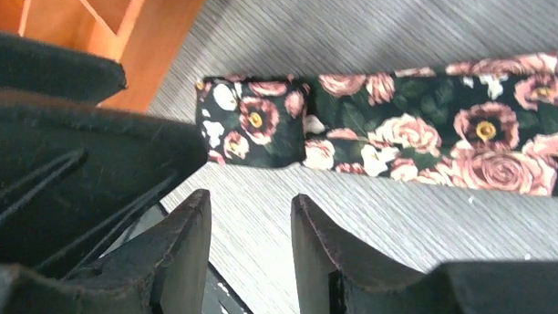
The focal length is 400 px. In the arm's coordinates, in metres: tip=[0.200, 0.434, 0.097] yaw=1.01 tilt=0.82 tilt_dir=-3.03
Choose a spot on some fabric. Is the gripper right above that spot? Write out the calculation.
Fabric: pixel (527, 124)
Going straight down, the gripper lands at: (330, 154)
Gap right in the picture ≈ 0.085 m
Gap up in the picture ≈ 0.027 m
Picture right, in the arm's axes = (cos(yaw), sin(yaw)) = (cos(1.01), sin(1.01)) = (0.532, 0.847)
Picture up, in the arm's axes = (-sin(yaw), cos(yaw)) = (-0.847, 0.532)
Move = gap right * picture right + gap up * picture up = 0.085 * (0.532, 0.847) + 0.027 * (-0.847, 0.532) = (0.022, 0.086) m
New position = tip + move = (0.200, 0.434) + (0.022, 0.086) = (0.222, 0.520) m
Distance to move = sqrt(0.022^2 + 0.086^2) = 0.089 m
Lined up (within 0.02 m)? 0.089 >= 0.02, so no
